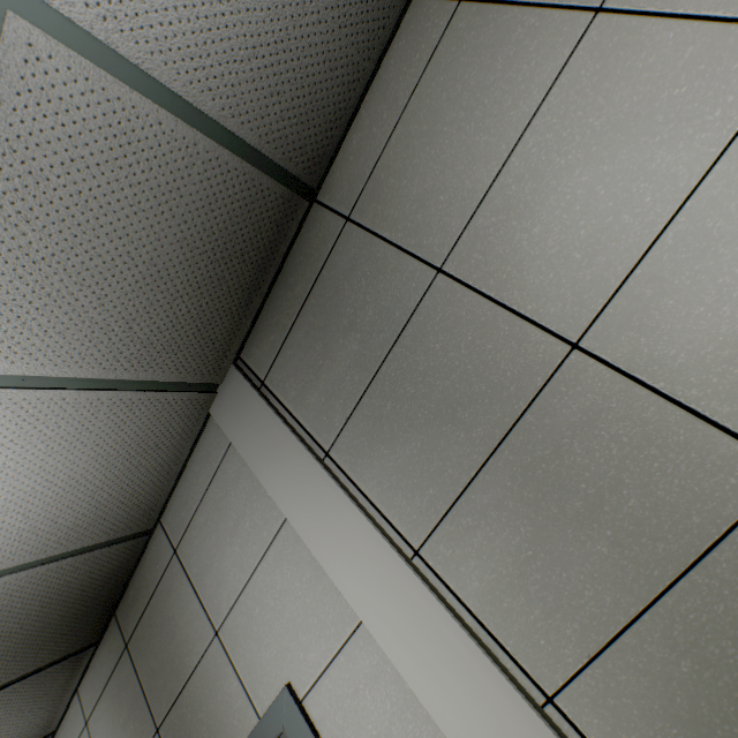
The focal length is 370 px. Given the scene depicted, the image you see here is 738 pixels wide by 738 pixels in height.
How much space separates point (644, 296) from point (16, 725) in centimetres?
398

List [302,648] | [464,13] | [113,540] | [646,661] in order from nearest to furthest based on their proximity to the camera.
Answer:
1. [646,661]
2. [464,13]
3. [302,648]
4. [113,540]

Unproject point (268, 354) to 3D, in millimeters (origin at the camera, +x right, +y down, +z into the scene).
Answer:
(-465, -66, 1702)

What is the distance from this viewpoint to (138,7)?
92cm

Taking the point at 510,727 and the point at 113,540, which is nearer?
the point at 510,727

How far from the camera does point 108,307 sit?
1271 mm

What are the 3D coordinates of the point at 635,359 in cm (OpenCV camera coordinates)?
(67, -2, 93)

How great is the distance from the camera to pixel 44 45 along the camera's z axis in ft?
2.81

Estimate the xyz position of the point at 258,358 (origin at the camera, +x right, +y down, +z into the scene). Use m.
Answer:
(-0.52, -0.05, 1.74)

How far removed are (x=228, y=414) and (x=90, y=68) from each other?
129 cm

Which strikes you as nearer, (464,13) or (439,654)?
(439,654)

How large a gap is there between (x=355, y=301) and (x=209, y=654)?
6.00ft

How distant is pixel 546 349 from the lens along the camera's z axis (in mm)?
1050

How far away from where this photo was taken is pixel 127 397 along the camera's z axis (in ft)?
4.97

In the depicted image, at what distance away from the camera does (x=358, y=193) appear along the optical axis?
1473 mm

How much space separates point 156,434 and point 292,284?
947 millimetres

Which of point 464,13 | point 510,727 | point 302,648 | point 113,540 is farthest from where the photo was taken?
point 113,540

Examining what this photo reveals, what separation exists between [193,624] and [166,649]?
1.03 ft

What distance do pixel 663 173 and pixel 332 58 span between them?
1.12 meters

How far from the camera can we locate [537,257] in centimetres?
108

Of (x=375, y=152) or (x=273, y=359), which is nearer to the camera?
(x=375, y=152)

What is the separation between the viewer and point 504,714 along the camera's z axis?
1013 mm

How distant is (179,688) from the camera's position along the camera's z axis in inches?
74.8
